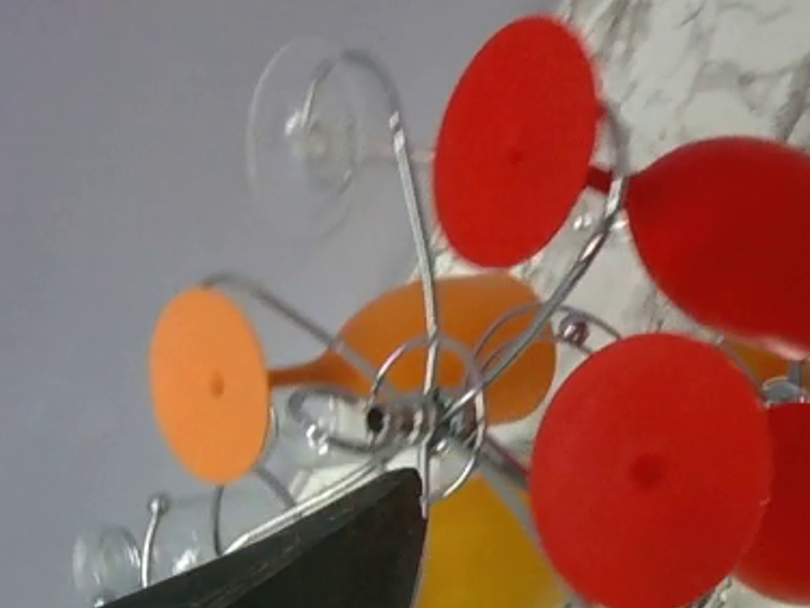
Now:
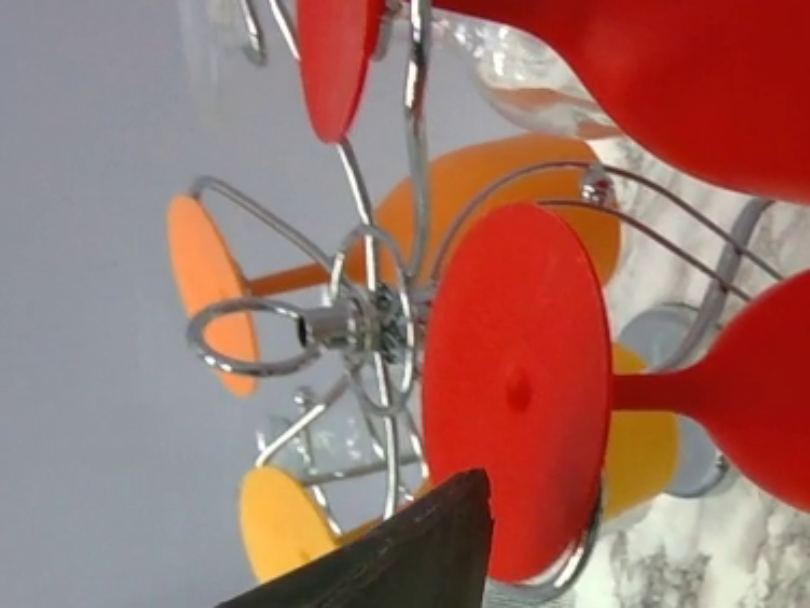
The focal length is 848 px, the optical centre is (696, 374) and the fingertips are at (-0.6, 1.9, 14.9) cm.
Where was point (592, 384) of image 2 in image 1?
[735, 470]
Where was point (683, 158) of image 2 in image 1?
[708, 310]
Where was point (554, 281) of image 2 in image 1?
[699, 390]
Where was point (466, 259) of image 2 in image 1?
[608, 369]
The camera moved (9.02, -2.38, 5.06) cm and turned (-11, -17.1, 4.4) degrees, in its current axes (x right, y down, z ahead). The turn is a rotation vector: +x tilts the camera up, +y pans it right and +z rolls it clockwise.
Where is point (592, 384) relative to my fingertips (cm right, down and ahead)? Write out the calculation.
In image 1: (735, 470)
Lens distortion: small
With the camera's turn undone = (735, 470) rotated by (11, 17.1, -4.4) degrees = (1002, 293)
Disparity in x = 1002 − 592 = 410 px
Pixels from centre = 1002 − 696 = 306 px
Depth = (focal length × move right − pixels from centre × move ahead) ÷ disparity = (848 × 9.02 − 306 × 5.06) ÷ 410 = (7648.96 − 1548.36) ÷ 410 = 6100.6 ÷ 410 = 14.9 cm
Right of the camera = (x − centre x) × depth ÷ focal length = (592 − 696) × 14.9 ÷ 848 = -1.8 cm
Down from the camera = (y − centre y) × depth ÷ focal length = (384 − 374) × 14.9 ÷ 848 = 0.2 cm
From the fingertips = (right, down, depth) − fingertips = (-1.8, 0.2, 14.9) − (-0.6, 1.9, 14.9) = (-1.2, -1.7, 0.0) cm
Between the fingers? maybe
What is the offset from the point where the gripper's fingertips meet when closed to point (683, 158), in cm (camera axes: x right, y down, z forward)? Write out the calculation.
In image 1: (708, 310)
Lens distortion: small
With the camera's turn undone = (708, 310) rotated by (11, 17.1, -4.4) degrees = (964, 122)
Disparity in x = 964 − 683 = 281 px
Pixels from centre = 964 − 696 = 268 px
Depth = (focal length × move right − pixels from centre × move ahead) ÷ disparity = (848 × 9.02 − 268 × 5.06) ÷ 281 = (7648.96 − 1356.08) ÷ 281 = 6292.88 ÷ 281 = 22.4 cm
Right of the camera = (x − centre x) × depth ÷ focal length = (683 − 696) × 22.4 ÷ 848 = -0.3 cm
Down from the camera = (y − centre y) × depth ÷ focal length = (158 − 374) × 22.4 ÷ 848 = -5.7 cm
From the fingertips = (right, down, depth) − fingertips = (-0.3, -5.7, 22.4) − (-0.6, 1.9, 14.9) = (0.3, -7.6, 7.5) cm
Between the fingers? no
